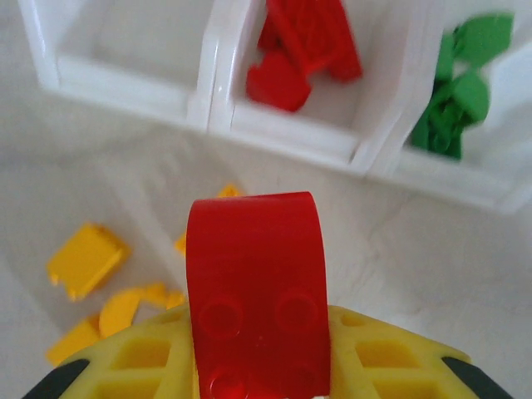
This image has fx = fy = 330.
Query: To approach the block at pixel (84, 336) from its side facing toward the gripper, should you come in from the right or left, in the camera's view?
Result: right
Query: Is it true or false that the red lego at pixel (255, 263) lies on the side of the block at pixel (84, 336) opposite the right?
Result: false
